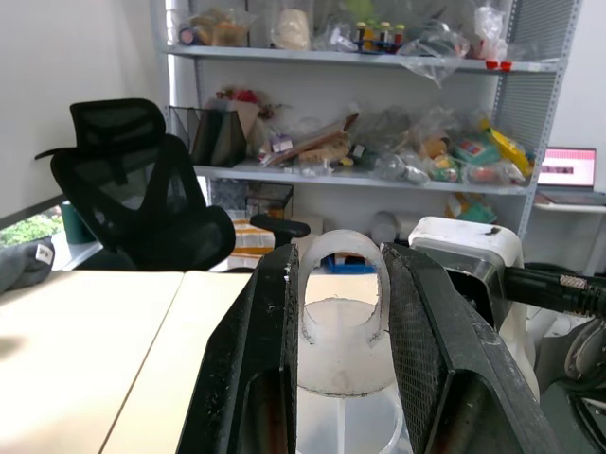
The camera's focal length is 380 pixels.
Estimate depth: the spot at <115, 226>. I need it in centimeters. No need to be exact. Approximately 106 centimeters
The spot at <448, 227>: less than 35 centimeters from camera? Yes
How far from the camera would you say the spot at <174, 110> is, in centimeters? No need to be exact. Approximately 153 centimeters
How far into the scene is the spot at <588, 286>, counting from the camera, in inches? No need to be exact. Approximately 5 inches
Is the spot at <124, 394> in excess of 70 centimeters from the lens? No
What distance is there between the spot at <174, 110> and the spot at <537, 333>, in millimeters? Approximately 1573 millimeters
